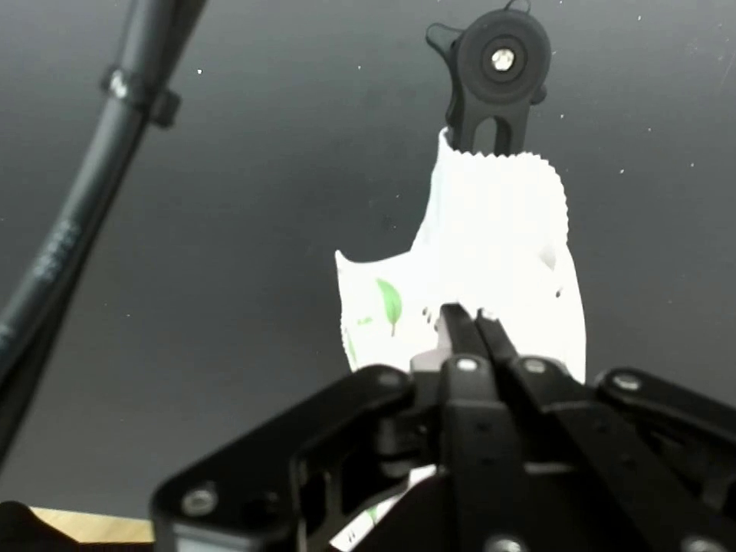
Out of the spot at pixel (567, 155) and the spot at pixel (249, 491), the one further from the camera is the spot at pixel (567, 155).
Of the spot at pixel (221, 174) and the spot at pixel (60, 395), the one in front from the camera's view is the spot at pixel (221, 174).
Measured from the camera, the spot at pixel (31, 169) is 40 cm away.
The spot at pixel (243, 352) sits 44 cm from the camera.
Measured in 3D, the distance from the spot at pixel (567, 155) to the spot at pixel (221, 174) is 24 cm.
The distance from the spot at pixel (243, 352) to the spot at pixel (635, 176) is 31 cm.
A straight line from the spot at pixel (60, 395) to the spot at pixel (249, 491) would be 44 cm long.
